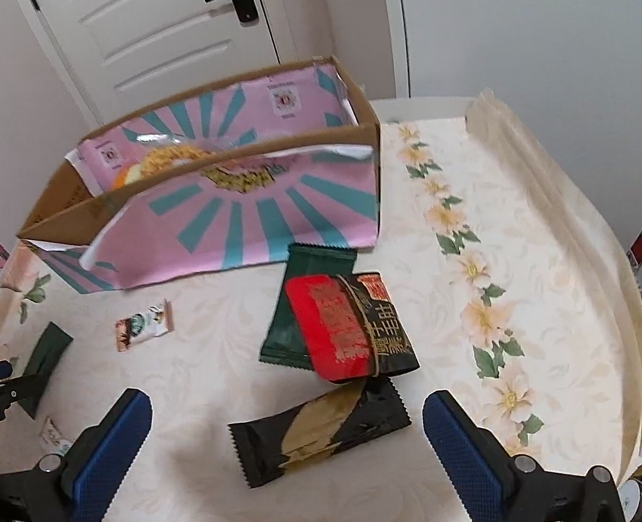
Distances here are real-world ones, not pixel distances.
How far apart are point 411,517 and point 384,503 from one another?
0.02 meters

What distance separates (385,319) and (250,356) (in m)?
0.09

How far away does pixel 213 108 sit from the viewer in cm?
31.0

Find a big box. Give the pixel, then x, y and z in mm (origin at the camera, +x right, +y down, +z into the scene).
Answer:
(231, 216), at (-61, -32, 218)

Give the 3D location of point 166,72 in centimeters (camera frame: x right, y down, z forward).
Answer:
(-52.8, -71.3, 94.0)

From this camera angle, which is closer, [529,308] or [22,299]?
[529,308]

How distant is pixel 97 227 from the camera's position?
207mm

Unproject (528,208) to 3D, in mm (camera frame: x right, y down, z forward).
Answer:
(198, -55, 260)

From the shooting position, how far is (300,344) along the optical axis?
202 millimetres

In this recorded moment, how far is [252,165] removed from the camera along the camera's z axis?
18.9 cm

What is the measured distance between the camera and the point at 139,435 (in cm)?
7.9

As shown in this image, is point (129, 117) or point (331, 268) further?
point (129, 117)

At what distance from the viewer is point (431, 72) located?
34.0 centimetres

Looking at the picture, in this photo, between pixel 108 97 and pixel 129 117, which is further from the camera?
pixel 108 97

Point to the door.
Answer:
(157, 21)

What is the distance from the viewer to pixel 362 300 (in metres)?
0.20

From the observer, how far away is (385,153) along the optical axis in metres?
0.34

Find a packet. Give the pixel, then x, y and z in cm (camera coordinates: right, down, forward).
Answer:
(336, 331), at (0.9, 3.9, 17.5)

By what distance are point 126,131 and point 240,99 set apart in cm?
14.1

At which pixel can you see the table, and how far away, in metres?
[521, 312], 0.199 metres

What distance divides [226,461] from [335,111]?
337mm
